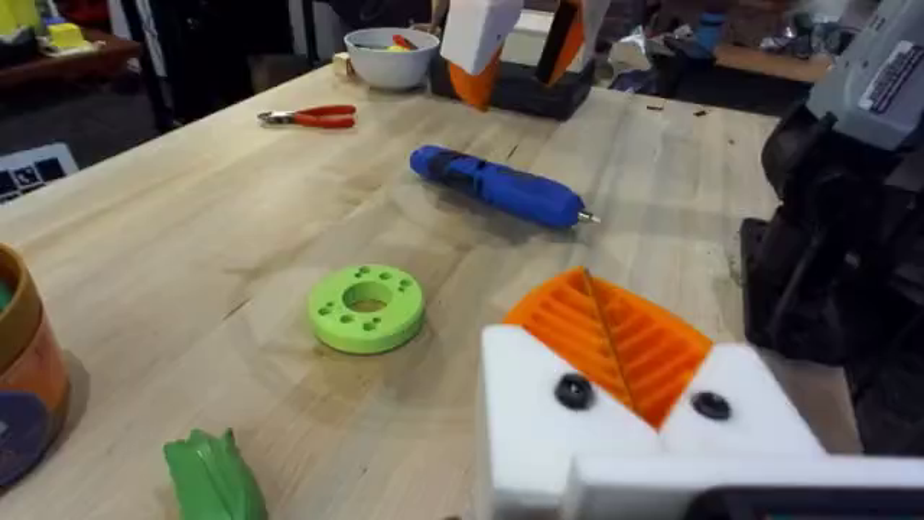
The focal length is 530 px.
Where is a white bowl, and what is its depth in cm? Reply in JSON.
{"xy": [391, 57], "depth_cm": 79.7}
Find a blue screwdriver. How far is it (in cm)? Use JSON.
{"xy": [498, 189], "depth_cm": 54.0}
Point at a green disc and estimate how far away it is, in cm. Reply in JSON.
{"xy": [364, 306], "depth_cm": 42.4}
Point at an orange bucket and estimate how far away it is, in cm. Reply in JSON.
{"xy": [22, 377], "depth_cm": 27.8}
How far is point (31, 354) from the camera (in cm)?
28.4
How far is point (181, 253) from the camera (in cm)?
47.9
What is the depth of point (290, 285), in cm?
44.9
